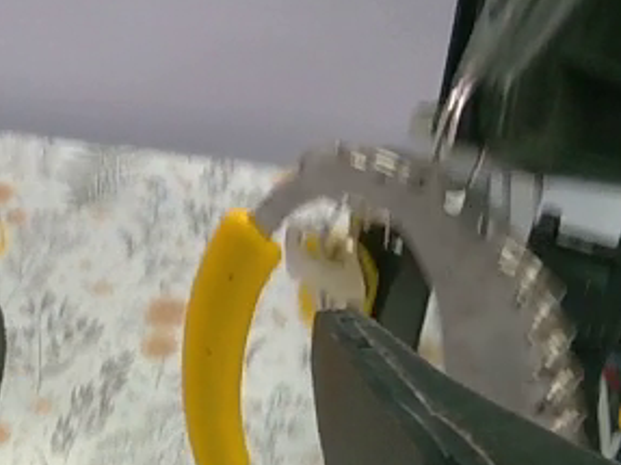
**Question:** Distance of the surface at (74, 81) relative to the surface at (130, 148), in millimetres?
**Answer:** 108 mm

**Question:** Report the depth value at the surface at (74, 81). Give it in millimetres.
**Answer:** 923 mm

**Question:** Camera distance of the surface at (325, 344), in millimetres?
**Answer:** 140 mm

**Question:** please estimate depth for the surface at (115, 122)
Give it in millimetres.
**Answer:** 942 mm

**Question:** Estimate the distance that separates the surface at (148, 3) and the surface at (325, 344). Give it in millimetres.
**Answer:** 778 mm

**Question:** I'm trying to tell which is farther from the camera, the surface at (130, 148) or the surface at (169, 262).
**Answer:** the surface at (130, 148)

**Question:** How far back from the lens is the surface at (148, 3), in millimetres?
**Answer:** 855 mm

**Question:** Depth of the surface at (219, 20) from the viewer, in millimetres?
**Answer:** 853 mm

